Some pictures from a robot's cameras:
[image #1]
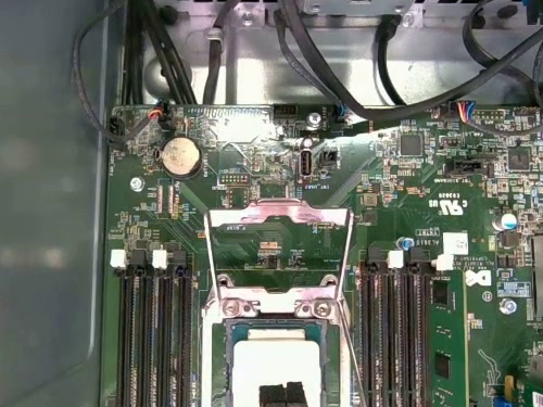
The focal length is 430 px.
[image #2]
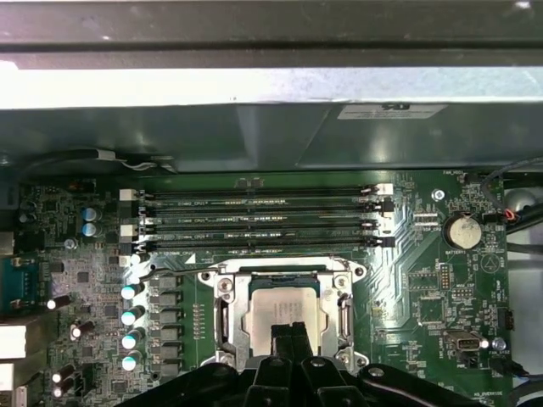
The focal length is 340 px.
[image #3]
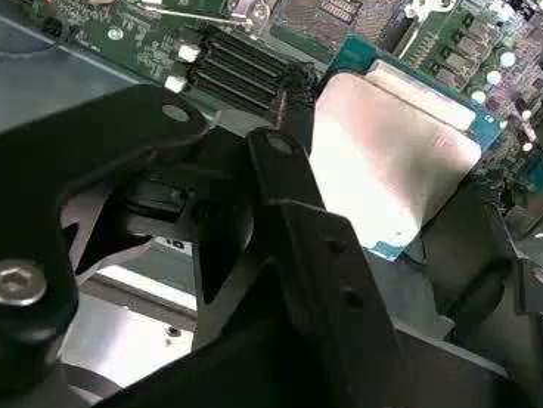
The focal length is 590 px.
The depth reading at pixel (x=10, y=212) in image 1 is 14.5 centimetres.
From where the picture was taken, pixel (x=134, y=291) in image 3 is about 22.9 centimetres away.
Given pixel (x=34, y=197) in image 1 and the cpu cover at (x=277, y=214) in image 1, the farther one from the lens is the cpu cover at (x=277, y=214) in image 1.
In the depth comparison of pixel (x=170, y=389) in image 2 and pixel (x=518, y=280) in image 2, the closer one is pixel (x=170, y=389) in image 2.
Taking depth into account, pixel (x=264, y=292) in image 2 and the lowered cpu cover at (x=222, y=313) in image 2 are 2.9 centimetres apart.
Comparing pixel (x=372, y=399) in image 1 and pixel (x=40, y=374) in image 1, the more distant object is pixel (x=372, y=399) in image 1.
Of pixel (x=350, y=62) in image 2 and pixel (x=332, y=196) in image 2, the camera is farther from pixel (x=332, y=196) in image 2.
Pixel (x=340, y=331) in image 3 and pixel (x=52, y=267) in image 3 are 3.3 centimetres apart.
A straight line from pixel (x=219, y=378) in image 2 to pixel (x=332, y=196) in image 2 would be 13.3 centimetres long.
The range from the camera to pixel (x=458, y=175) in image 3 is 14.5 centimetres.
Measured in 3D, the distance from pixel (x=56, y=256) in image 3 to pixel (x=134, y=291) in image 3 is 16.4 centimetres.
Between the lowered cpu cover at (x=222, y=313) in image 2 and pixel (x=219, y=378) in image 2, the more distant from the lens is the lowered cpu cover at (x=222, y=313) in image 2.
